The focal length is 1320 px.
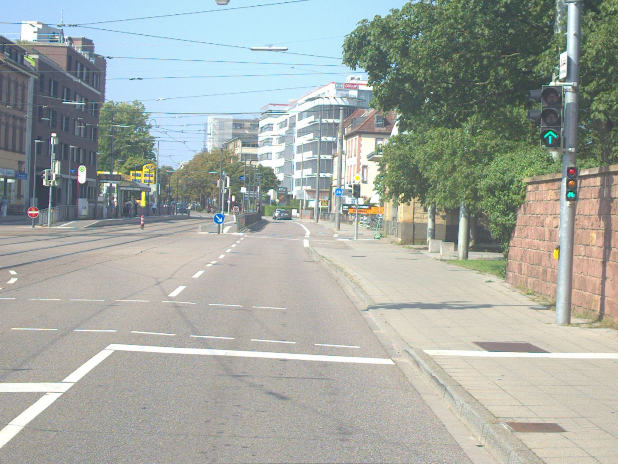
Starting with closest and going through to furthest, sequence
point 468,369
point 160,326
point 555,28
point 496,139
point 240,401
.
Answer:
point 240,401 < point 468,369 < point 160,326 < point 555,28 < point 496,139

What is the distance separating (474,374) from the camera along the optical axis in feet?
38.8

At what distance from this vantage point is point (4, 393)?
10.3 metres

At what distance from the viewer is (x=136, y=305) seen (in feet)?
61.7

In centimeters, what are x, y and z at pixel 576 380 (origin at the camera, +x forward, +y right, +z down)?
(1151, 233, 128)

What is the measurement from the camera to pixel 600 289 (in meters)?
18.9

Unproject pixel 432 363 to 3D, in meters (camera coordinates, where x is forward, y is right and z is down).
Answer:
(12.57, 1.18, 1.24)

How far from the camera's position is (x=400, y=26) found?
94.6ft

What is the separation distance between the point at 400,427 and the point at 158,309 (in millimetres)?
9271

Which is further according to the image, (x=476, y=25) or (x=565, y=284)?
(x=476, y=25)

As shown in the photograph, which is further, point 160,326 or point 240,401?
point 160,326

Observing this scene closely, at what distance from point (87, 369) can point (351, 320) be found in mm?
7344

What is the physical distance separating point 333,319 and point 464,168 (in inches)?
998

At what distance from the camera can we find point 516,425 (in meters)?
8.94

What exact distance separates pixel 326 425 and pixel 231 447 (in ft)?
3.65

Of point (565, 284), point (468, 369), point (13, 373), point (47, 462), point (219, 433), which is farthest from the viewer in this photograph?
point (565, 284)

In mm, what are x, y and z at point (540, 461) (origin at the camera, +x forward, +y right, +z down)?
(7538, 1317, 1293)

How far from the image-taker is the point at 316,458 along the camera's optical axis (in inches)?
321

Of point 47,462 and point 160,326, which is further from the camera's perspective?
point 160,326

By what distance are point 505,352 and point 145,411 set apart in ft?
17.7

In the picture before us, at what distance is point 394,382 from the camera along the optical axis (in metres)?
11.9

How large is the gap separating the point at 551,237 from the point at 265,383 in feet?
40.7

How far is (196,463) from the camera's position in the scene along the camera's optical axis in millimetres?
7778
